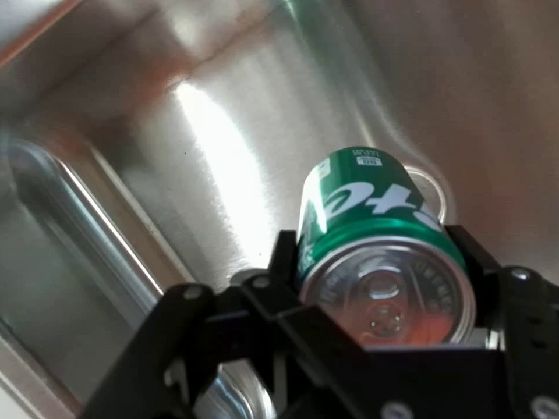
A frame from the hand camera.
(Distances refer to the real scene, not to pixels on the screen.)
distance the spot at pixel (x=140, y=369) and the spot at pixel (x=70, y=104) Estimated: 23.8 cm.
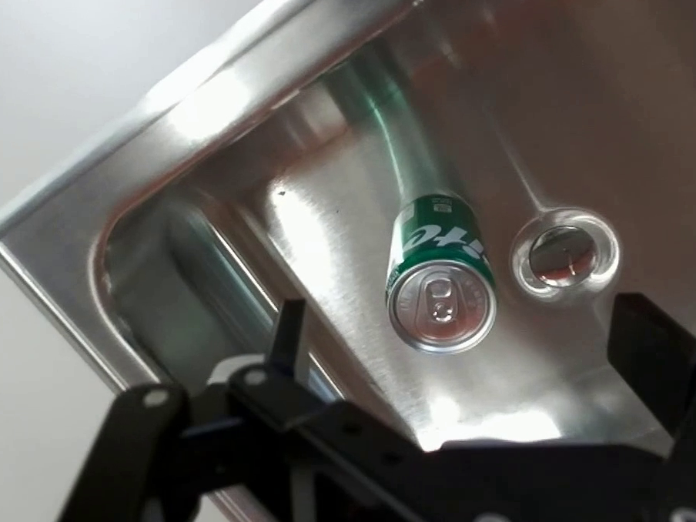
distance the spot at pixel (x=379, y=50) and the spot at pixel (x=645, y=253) Estimated: 21.0 cm.
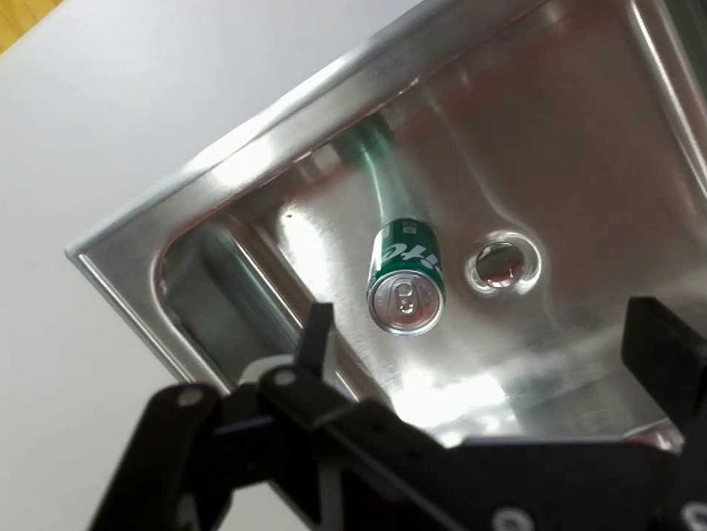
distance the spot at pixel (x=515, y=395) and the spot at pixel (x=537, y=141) Estimated: 23.6 cm.
